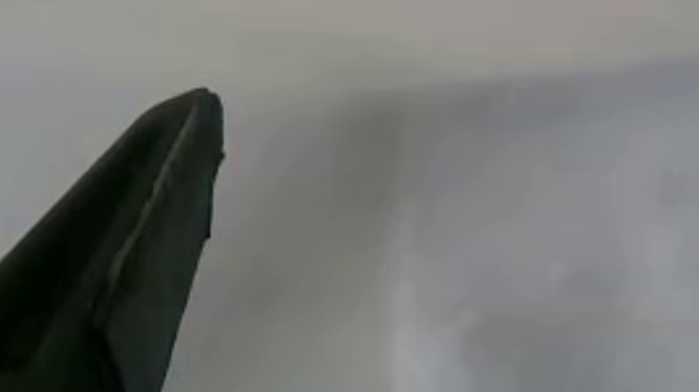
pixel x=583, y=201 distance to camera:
0.831 metres
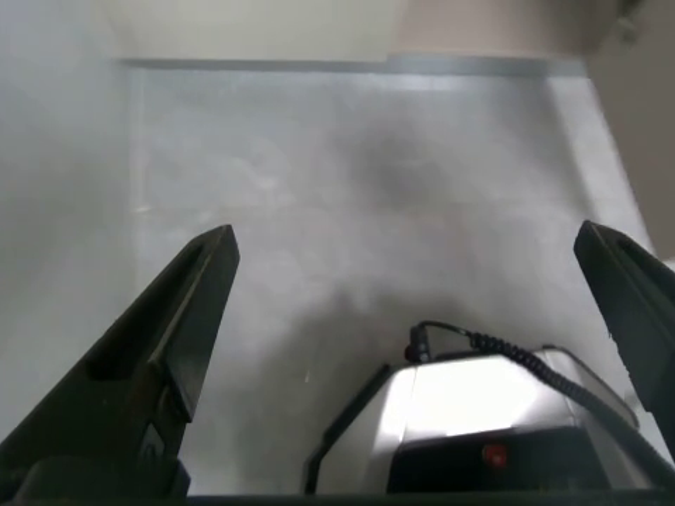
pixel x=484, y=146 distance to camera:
0.896 metres
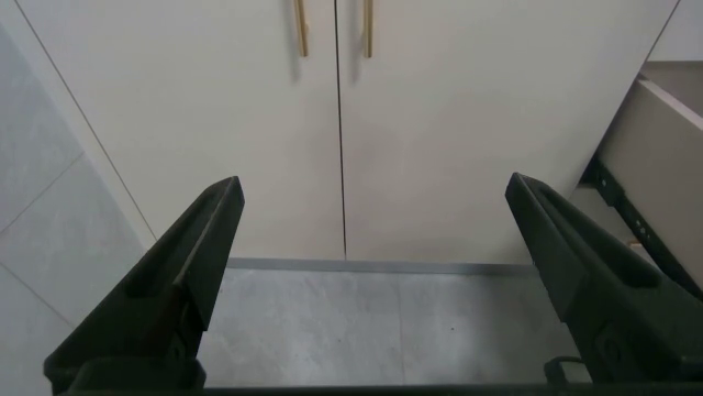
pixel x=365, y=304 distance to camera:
0.811 metres
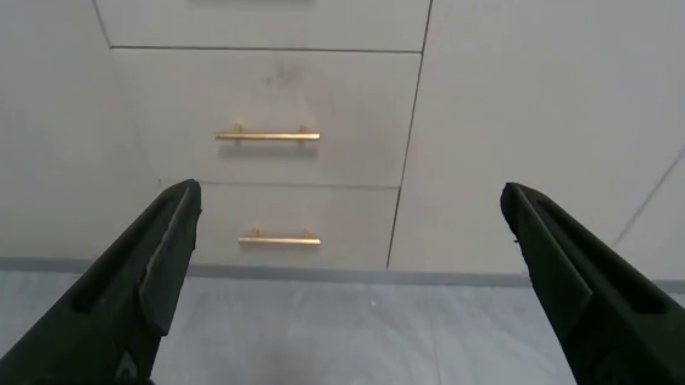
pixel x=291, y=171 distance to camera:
0.657 metres
